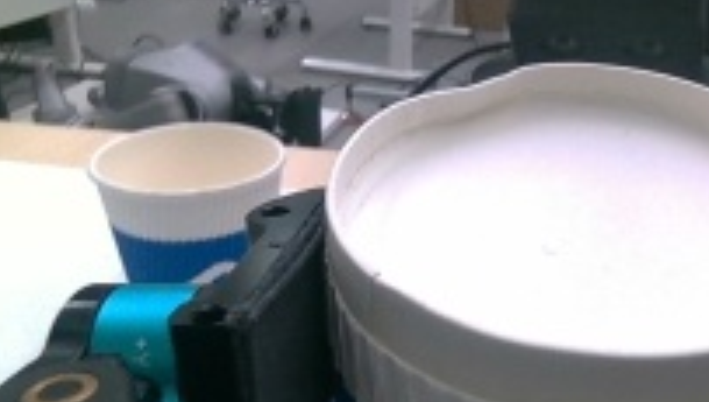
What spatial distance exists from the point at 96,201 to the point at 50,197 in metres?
0.029

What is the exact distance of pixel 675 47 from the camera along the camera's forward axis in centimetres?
15.1

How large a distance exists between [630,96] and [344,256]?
0.056 meters

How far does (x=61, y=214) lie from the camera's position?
500mm

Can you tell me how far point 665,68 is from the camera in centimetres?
15.6

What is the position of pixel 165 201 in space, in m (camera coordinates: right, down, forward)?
(-0.072, 0.000, 0.318)

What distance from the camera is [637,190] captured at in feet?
0.294

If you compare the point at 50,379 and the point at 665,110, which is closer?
the point at 50,379

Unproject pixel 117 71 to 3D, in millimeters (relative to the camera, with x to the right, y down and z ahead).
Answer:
(-594, -331, 2122)

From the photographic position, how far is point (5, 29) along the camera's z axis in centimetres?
281.9

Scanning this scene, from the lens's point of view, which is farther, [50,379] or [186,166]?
[186,166]

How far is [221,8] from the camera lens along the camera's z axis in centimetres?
349.3

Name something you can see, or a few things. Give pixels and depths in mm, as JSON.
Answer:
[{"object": "cup", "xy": [581, 393], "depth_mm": 64}]

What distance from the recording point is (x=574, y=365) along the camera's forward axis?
6.3 cm

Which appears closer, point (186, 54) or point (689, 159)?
point (689, 159)

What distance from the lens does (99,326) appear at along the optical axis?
0.289 ft
